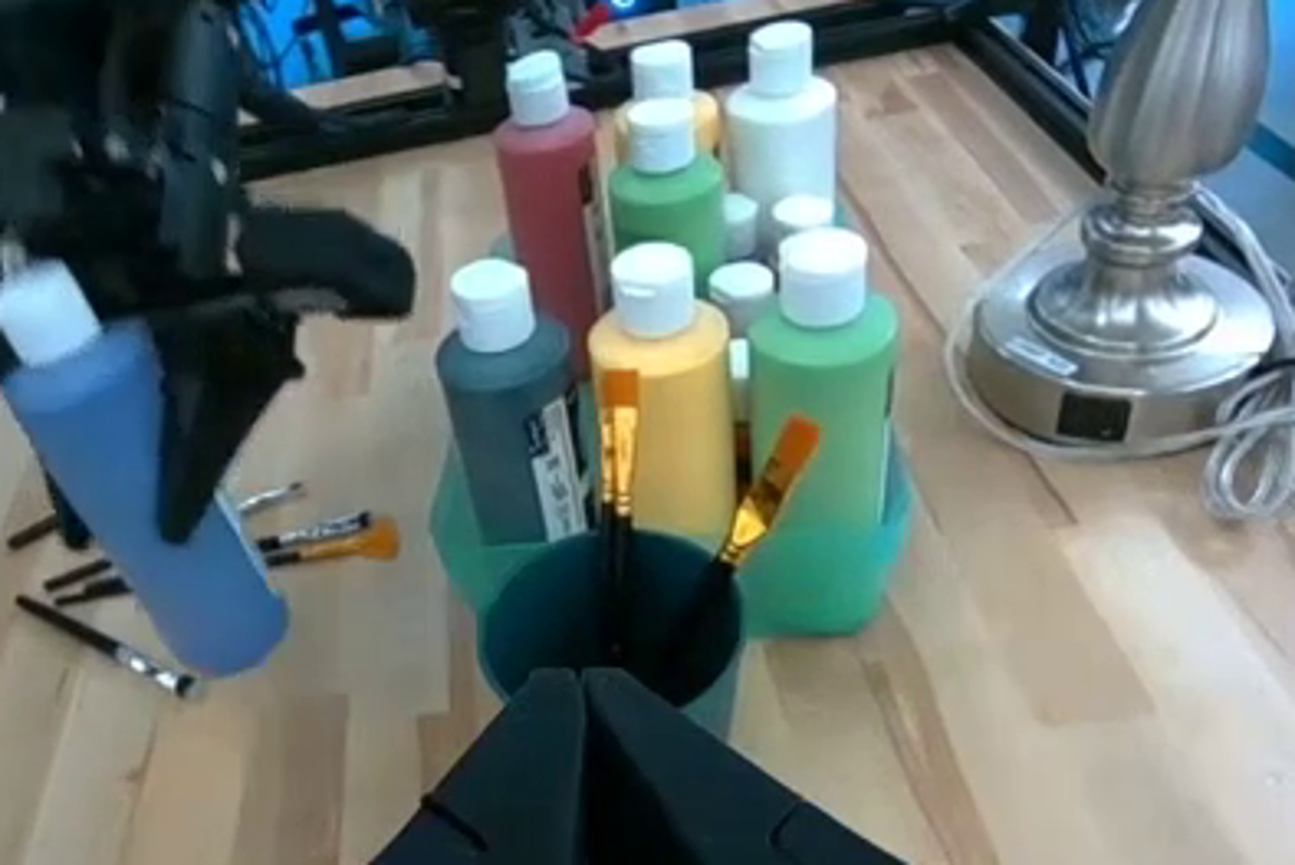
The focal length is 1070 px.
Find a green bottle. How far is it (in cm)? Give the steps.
Pixel: (668, 185)
Endpoints: (609, 197), (721, 197)
Apparent span = 721 − 609 = 112 px
Physical span ≈ 4.7 cm
Distance = focal length × physical span / apparent span = 1070 × 4.7 / 112 = 44.9 cm
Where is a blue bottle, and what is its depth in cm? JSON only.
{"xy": [83, 386], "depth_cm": 33.7}
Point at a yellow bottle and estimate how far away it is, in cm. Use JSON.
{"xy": [659, 337], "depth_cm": 35.9}
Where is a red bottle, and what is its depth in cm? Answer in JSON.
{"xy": [550, 133], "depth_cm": 50.0}
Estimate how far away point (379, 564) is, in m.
0.518
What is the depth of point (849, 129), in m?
0.746
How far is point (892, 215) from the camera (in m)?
0.657
